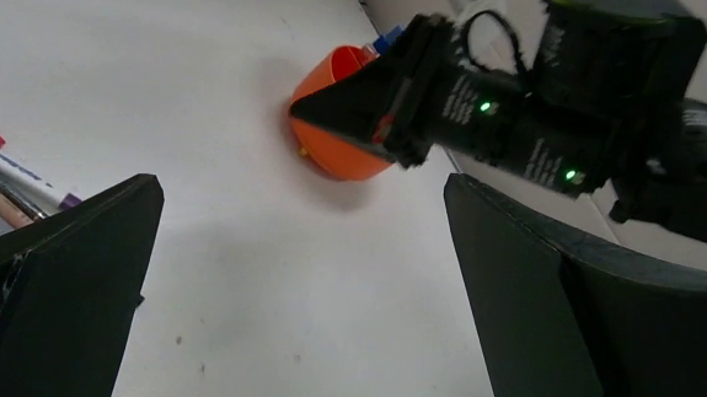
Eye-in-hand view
fingertip distance (the orange tub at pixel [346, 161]): 39.3 centimetres
